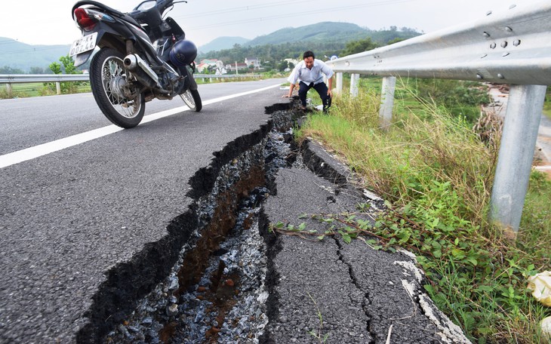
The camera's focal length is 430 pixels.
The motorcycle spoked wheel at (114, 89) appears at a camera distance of 309 centimeters.
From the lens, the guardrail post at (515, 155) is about 186 centimeters away.
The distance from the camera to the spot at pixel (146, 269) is 168 centimeters.
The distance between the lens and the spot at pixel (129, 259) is 166 centimeters.
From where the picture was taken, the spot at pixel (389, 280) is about 173 centimeters away.
